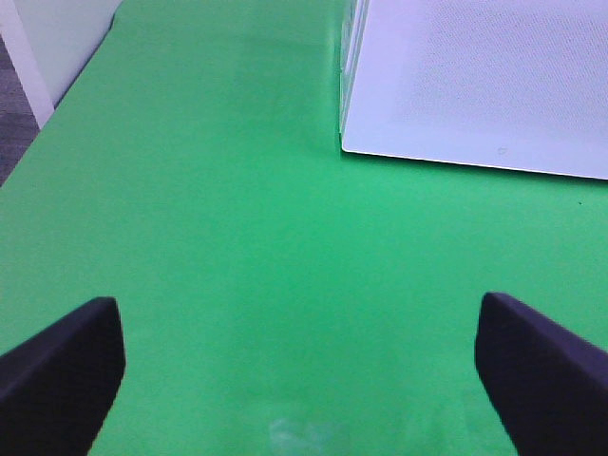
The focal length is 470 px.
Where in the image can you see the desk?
(237, 238)

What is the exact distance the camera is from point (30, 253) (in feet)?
1.449

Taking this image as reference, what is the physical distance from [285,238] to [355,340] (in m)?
0.125

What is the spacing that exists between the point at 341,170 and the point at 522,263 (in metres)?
0.213

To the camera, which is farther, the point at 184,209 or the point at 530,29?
the point at 184,209

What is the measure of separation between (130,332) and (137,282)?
0.049 meters

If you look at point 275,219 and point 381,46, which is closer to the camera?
point 381,46

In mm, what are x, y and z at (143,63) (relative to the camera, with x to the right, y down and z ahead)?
(-225, -205, 671)

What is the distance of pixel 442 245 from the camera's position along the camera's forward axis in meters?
0.478

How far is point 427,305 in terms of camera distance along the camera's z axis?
0.430m

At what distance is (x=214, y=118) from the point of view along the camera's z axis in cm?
59.6

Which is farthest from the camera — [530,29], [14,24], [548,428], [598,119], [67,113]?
[67,113]

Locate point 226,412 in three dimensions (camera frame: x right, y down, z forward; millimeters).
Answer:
(-57, 155, 355)

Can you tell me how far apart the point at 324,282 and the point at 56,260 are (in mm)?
249

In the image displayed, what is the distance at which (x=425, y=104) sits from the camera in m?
0.481

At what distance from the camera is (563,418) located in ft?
0.288

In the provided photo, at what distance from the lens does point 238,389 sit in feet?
1.204

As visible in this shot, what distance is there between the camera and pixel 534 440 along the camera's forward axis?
0.098 meters
